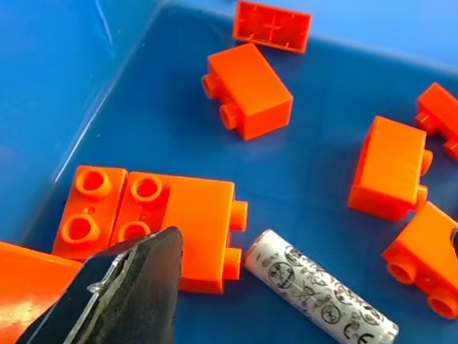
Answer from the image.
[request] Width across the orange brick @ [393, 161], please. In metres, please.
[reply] 0.020 m
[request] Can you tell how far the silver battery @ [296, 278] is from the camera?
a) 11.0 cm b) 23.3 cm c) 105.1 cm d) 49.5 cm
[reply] a)
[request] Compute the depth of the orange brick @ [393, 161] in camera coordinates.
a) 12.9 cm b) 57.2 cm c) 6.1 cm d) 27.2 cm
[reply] a)
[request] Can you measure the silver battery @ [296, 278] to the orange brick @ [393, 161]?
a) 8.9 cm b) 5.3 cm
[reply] b)
